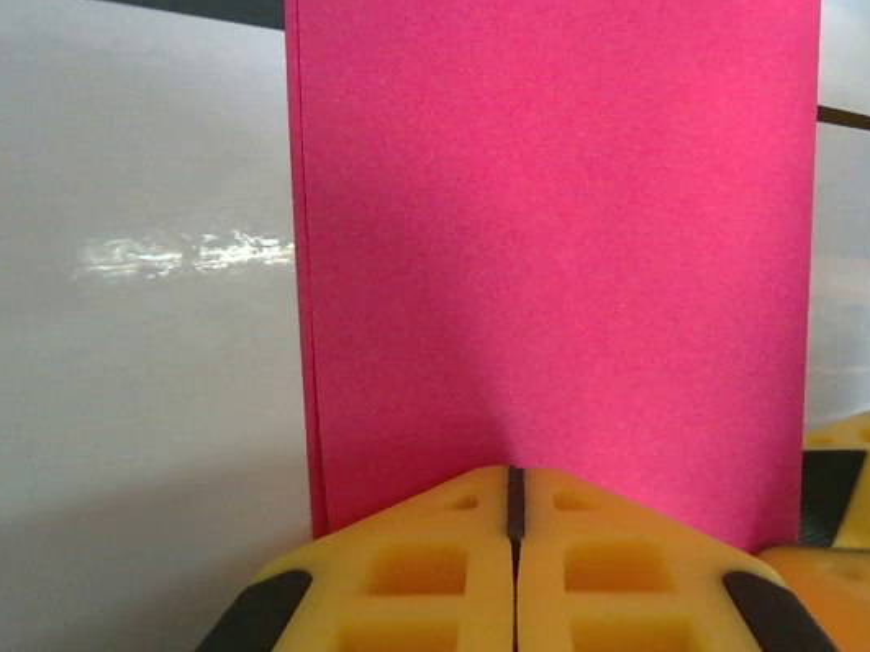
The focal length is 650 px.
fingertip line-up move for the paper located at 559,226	Right: 0.2 inches / up: 1.4 inches.
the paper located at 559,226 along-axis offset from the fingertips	0.7 inches.
